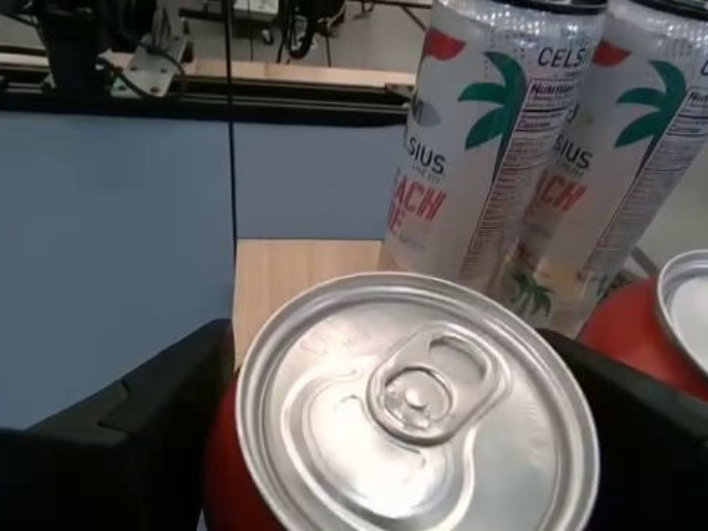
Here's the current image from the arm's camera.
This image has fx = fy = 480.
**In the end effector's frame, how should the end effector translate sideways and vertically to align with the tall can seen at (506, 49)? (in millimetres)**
right by 39 mm, up by 67 mm

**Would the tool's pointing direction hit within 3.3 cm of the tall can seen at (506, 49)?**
no

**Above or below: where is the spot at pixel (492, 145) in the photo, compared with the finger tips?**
above

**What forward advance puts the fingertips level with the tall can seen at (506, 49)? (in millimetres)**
64 mm

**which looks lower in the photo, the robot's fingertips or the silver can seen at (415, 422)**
the silver can seen at (415, 422)

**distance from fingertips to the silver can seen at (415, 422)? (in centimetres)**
3.9 cm

